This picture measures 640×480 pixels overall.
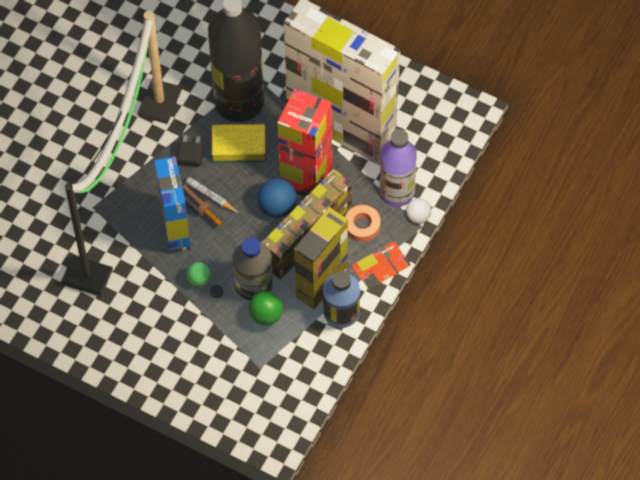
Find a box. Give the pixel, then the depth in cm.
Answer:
[320,256], 400.3 cm

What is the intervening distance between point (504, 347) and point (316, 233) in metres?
0.898

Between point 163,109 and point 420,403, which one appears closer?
point 163,109

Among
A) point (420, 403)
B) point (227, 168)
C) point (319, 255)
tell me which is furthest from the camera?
point (420, 403)

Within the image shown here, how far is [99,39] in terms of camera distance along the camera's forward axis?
4.389 meters

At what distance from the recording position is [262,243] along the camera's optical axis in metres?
4.091

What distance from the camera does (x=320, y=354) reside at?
4109 millimetres

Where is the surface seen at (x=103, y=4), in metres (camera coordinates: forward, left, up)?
(4.422, 0.385, 0.418)

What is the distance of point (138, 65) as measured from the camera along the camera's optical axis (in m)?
4.090

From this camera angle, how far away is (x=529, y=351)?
4795mm

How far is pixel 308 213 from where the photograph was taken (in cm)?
412.9

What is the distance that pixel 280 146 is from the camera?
411.9 centimetres

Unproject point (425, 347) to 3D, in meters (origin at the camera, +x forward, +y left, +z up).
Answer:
(4.800, -0.203, -0.207)

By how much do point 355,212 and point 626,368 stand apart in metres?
0.831

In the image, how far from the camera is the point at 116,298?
4158 millimetres

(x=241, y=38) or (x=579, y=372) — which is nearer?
(x=241, y=38)

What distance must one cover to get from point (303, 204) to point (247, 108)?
237mm

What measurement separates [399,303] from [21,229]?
920 millimetres
